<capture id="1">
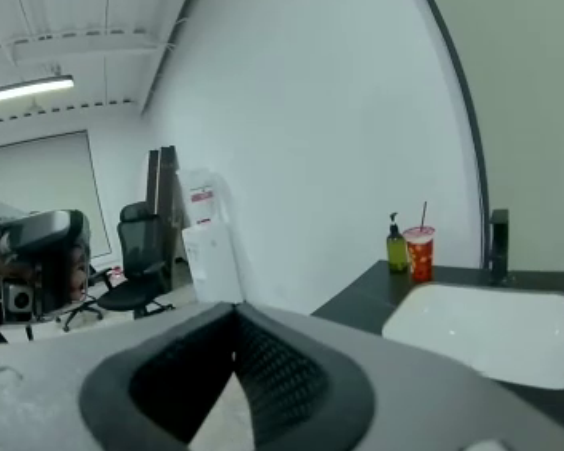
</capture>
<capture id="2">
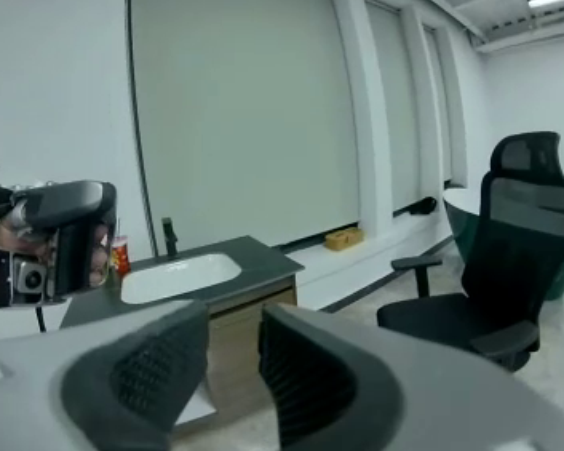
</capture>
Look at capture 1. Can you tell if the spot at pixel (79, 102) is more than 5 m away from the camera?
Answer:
nope
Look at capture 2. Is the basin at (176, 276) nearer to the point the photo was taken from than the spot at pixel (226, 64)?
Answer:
yep
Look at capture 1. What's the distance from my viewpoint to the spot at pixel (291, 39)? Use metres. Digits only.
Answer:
0.86
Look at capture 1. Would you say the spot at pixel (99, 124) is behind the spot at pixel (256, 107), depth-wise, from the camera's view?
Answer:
yep
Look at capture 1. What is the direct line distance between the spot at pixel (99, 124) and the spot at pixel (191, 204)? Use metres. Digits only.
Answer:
2.67
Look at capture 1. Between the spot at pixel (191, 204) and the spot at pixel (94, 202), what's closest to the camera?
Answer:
spot at pixel (191, 204)
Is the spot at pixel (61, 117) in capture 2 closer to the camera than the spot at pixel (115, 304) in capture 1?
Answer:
yep
